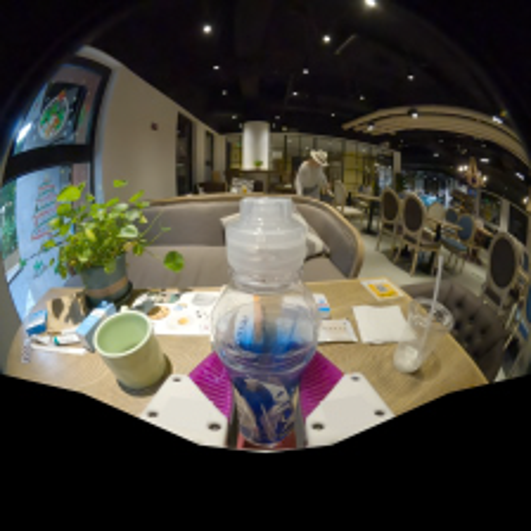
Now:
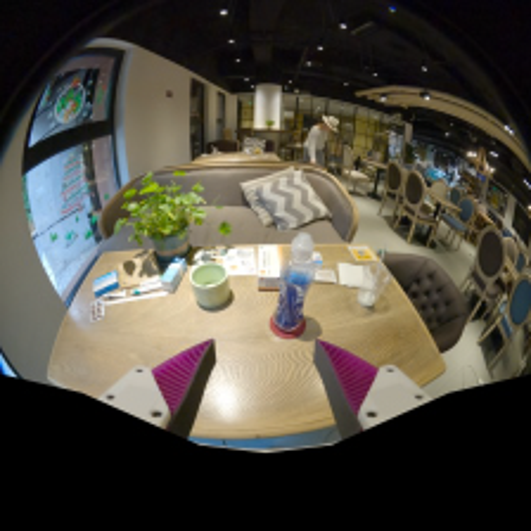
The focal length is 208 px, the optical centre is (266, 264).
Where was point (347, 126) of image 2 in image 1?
[335, 165]
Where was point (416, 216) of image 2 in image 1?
[418, 244]
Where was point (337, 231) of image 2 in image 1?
[338, 268]
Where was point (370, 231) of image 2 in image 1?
[373, 267]
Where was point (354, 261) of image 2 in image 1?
[375, 302]
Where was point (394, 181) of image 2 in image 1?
[390, 210]
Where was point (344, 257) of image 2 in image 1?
[361, 297]
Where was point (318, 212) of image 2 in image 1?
[313, 246]
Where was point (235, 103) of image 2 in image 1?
[224, 144]
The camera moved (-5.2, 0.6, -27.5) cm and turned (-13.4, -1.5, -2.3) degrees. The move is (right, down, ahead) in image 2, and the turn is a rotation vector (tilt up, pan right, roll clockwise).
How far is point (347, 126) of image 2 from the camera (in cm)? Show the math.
In image 1: (335, 165)
Lens distortion: too large to triangulate
Depth by eye ≈ 496.6 cm
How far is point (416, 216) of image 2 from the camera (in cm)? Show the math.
In image 1: (418, 244)
Lens distortion: too large to triangulate
Depth by eye ≈ 208.8 cm
